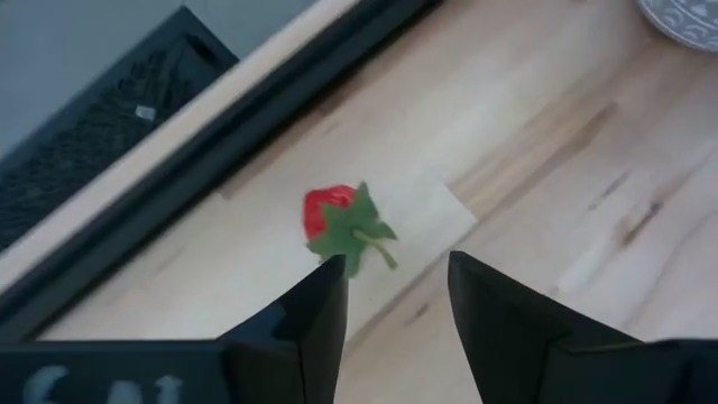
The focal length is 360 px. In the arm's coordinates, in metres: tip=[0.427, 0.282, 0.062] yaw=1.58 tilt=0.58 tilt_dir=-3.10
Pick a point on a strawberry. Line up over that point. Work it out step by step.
Strawberry: at (334, 216)
Spot straight below the gripper: (387, 277)
Gap right in the picture ≈ -0.024 m
Gap up in the picture ≈ 0.027 m
Picture right, in the arm's axes = (cos(yaw), sin(yaw)) = (cos(1.58), sin(1.58)) = (-0.009, 1.000)
Picture up, in the arm's axes = (-sin(yaw), cos(yaw)) = (-1.000, -0.009)
Move = gap right * picture right + gap up * picture up = -0.024 * (-0.009, 1.000) + 0.027 * (-1.000, -0.009) = (-0.027, -0.024) m
Goal = tip + move = (0.427, 0.282) + (-0.027, -0.024) = (0.400, 0.258) m
Length of the move = sqrt((-0.027)^2 + (-0.024)^2) = 0.036 m
Lined up already (within 0.02 m)? 0.036 >= 0.02, so no
